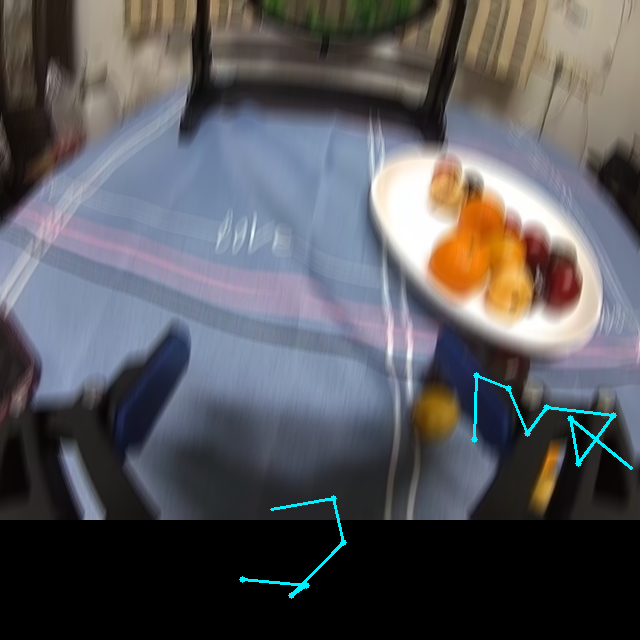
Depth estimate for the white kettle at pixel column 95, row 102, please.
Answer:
592 millimeters
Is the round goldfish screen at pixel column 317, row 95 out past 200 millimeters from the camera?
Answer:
Yes
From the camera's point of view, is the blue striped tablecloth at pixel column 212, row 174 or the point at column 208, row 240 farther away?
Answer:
The blue striped tablecloth at pixel column 212, row 174
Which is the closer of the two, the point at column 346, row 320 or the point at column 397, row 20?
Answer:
The point at column 346, row 320
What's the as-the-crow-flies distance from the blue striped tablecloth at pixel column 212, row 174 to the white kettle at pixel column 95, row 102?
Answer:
690 millimeters
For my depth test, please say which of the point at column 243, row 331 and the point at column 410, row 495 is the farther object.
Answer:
The point at column 243, row 331
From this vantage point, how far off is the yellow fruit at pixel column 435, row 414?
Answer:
141 millimeters
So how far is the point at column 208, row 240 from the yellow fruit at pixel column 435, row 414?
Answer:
197 millimeters
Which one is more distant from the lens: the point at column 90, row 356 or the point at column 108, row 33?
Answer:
The point at column 108, row 33
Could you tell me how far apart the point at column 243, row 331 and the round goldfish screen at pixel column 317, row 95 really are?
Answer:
340 millimeters
